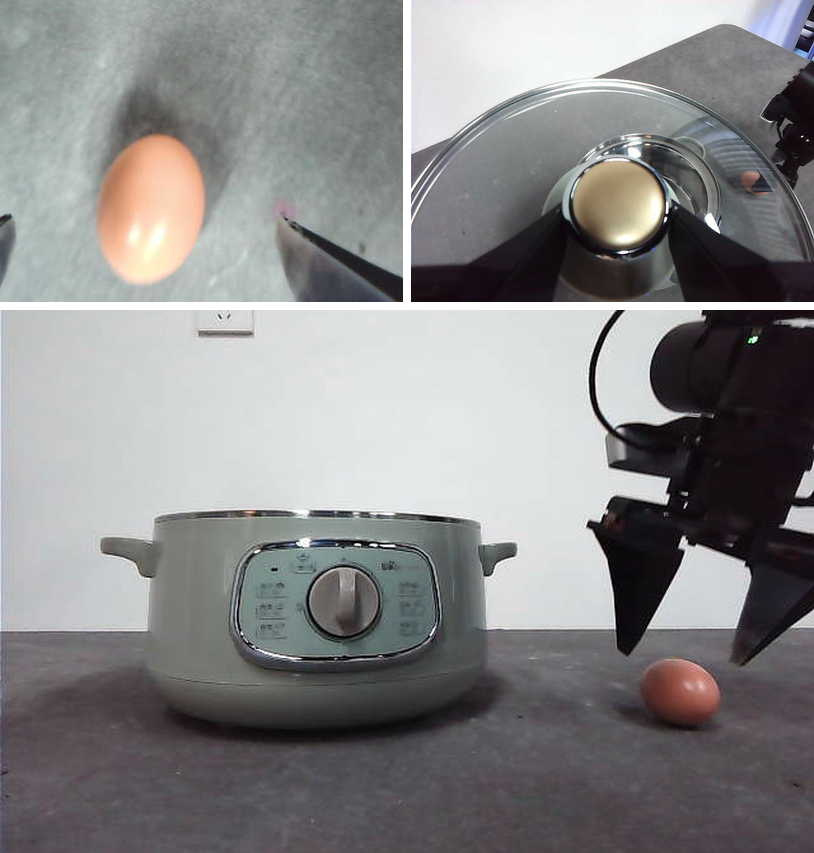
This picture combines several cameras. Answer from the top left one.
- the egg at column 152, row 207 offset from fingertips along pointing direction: 1.2 centimeters
